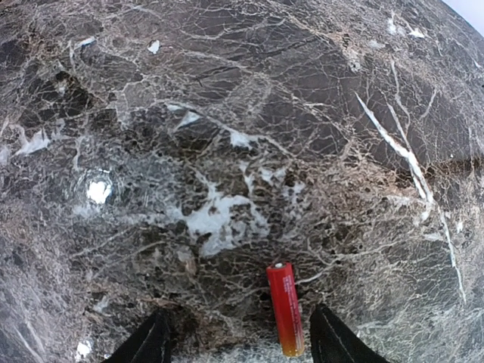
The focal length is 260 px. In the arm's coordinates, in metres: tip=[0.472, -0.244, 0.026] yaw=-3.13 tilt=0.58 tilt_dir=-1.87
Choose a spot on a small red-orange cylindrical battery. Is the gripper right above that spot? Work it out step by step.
Small red-orange cylindrical battery: pixel (280, 272)
Spot straight below the gripper: (237, 313)
Gap right in the picture ≈ 0.016 m
Gap up in the picture ≈ 0.019 m
Picture right, in the arm's axes = (cos(yaw), sin(yaw)) = (cos(-3.13), sin(-3.13)) = (-1.000, -0.012)
Picture up, in the arm's axes = (-sin(yaw), cos(yaw)) = (0.012, -1.000)
Move = gap right × picture right + gap up × picture up = 0.016 × (-1.000, -0.012) + 0.019 × (0.012, -1.000) = (-0.016, -0.019) m
Target = tip + move = (0.472, -0.244) + (-0.016, -0.019) = (0.456, -0.263) m
Length of the move = √((-0.016)² + (-0.019)²) = 0.025 m
Lined up (within 0.02 m)? 0.025 ≥ 0.02, so no
